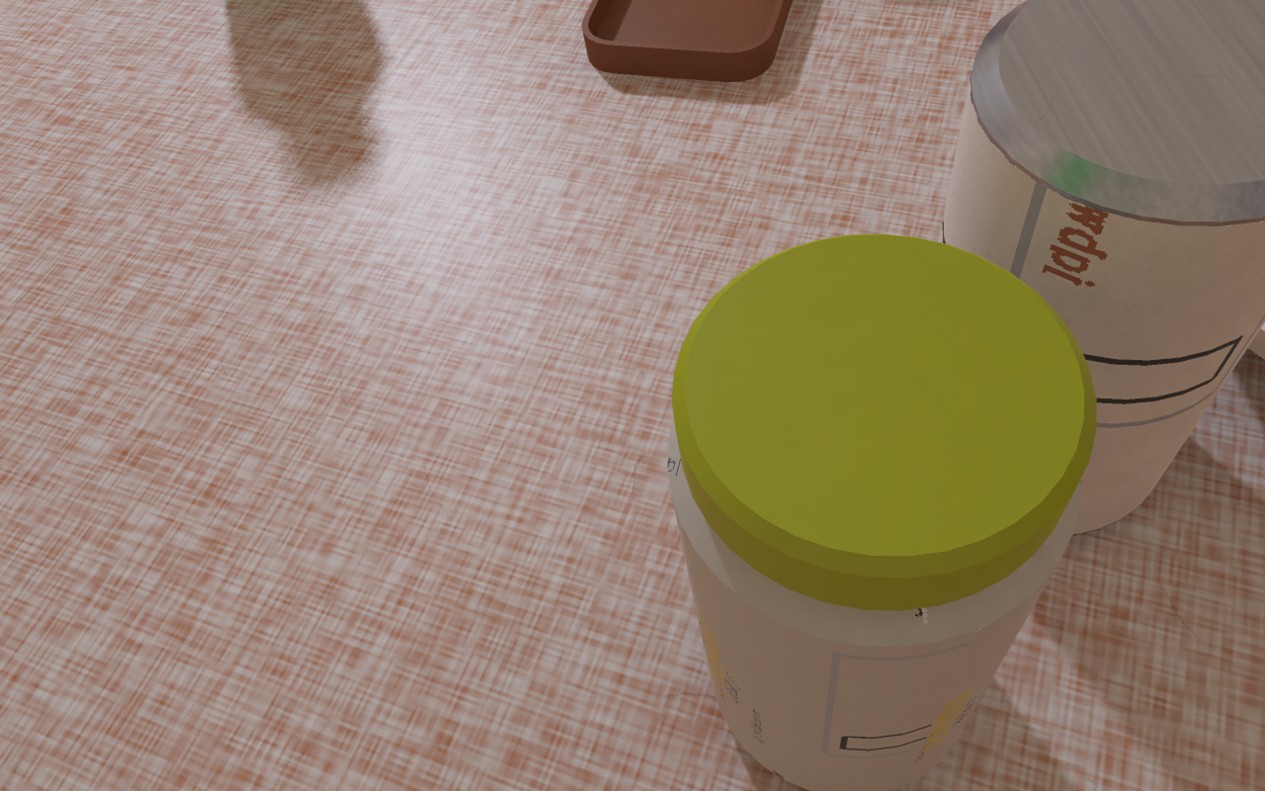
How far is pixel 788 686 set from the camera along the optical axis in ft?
0.52

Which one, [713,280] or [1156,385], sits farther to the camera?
[713,280]

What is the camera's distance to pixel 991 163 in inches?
6.61

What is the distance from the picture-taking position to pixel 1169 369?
18.1 centimetres

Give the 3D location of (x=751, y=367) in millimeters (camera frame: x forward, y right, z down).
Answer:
(135, 17, -4)

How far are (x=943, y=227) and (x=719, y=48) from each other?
0.18 m

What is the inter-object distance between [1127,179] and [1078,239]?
13 mm

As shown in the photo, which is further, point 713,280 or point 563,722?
point 713,280

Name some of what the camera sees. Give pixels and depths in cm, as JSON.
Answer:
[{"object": "jar", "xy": [871, 495], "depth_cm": 12.2}]

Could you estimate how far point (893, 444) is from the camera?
12.5 cm

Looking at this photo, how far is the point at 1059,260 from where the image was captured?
6.57 inches

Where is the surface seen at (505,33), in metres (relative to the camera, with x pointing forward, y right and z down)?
(0.399, -0.053, -0.152)

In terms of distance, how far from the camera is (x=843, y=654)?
5.35 inches

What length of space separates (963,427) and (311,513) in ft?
0.69

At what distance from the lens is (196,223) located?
358mm

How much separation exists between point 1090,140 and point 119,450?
0.939 feet

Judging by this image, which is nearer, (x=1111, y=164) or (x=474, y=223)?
(x=1111, y=164)

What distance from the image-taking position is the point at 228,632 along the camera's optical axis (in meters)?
0.26
